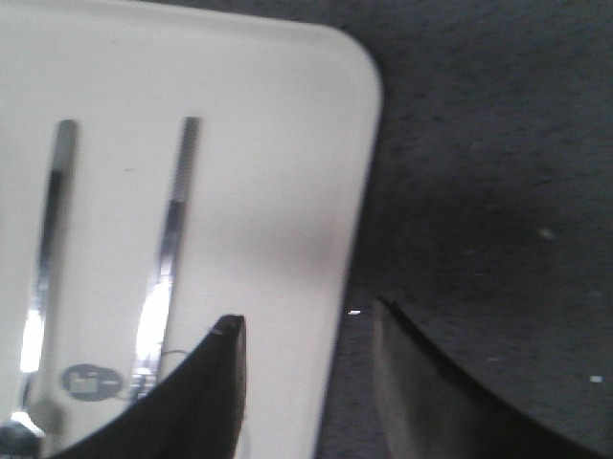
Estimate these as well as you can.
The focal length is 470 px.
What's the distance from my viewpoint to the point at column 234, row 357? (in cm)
9.8 cm.
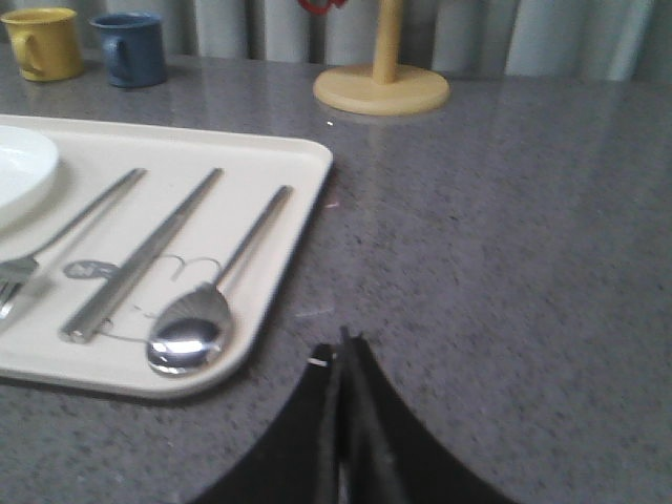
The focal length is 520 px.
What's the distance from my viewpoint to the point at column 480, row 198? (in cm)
37.5 cm.
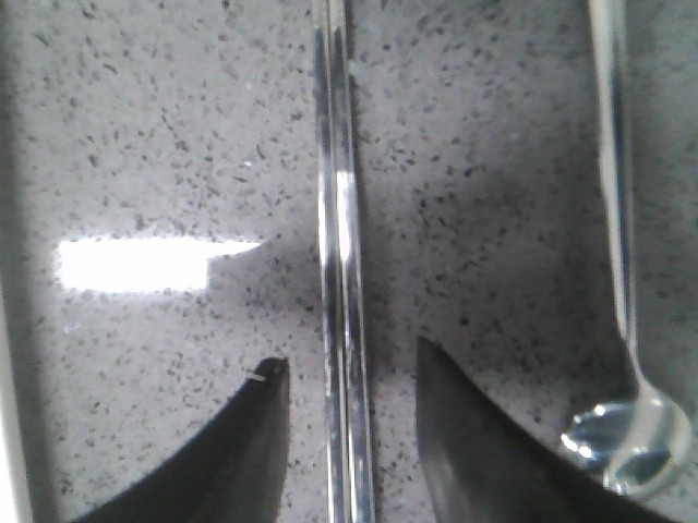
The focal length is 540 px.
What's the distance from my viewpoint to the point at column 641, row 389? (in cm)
15.2 cm.
